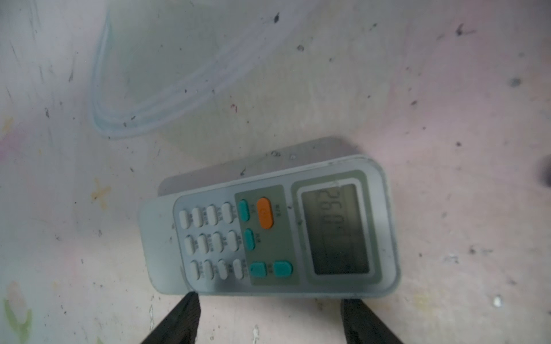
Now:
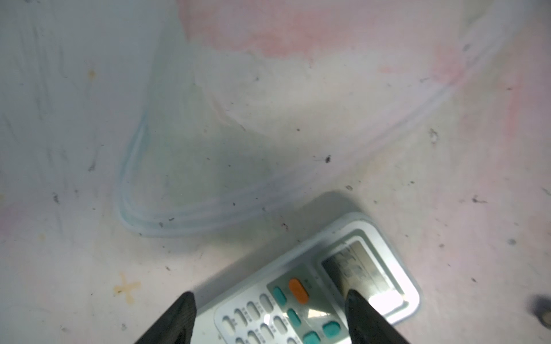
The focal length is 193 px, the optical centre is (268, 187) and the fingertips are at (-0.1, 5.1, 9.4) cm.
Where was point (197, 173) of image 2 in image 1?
[152, 64]
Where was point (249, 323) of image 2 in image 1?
[205, 225]
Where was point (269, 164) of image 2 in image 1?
[217, 38]
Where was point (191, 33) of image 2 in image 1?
out of view
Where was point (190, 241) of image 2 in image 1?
[149, 138]
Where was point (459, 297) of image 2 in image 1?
[438, 170]
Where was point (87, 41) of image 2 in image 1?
out of view
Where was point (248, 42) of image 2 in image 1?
out of view
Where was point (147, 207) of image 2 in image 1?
[114, 108]
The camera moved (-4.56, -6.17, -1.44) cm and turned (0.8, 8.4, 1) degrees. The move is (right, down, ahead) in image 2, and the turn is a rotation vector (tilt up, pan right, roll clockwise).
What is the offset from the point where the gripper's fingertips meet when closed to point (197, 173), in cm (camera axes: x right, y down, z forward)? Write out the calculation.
In image 1: (152, 64)
Lens distortion: small
Corrected for the turn = (152, 64) rotated by (-0.8, -8.4, -1) degrees = (108, 57)
Parallax in y = 57 - 173 = -116 px
Pixels from centre = 57 - 187 = -130 px
Depth = (focal length · move down - pixels from centre · move ahead) / parallax = (193 · (-6.17) - (-130) · (-1.44)) / (-116) = (-1190.81 - 187.2) / (-116) = -1378.01 / (-116) = 11.9 cm
Right of the camera = (x - centre x) · depth / focal length = (197 - 268) · 11.9 / 193 = -4.4 cm
Down from the camera = (y - centre y) · depth / focal length = (173 - 187) · 11.9 / 193 = -0.9 cm
Offset = (right, down, depth) - fingertips = (-4.4, -0.9, 11.9) - (-0.1, 5.1, 9.4) = (-4.3, -6.0, 2.5) cm
Would the fingertips close on that exact spot? no
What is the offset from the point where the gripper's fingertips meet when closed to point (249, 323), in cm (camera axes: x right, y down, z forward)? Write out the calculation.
In image 1: (205, 225)
Lens distortion: small
Corrected for the turn = (205, 225) rotated by (-0.8, -8.4, -1) degrees = (172, 232)
Parallax in y = 232 - 323 = -91 px
Pixels from centre = 232 - 187 = 45 px
Depth = (focal length · move down - pixels from centre · move ahead) / parallax = (193 · (-6.17) - 45 · (-1.44)) / (-91) = (-1190.81 - (-64.8)) / (-91) = -1126.01 / (-91) = 12.4 cm
Right of the camera ≈ -1.2 cm
Down from the camera ≈ 8.1 cm
Offset = (right, down, depth) - fingertips = (-1.2, 8.1, 12.4) - (-0.1, 5.1, 9.4) = (-1.1, 3.0, 3.0) cm
Would the fingertips close on that exact spot? no
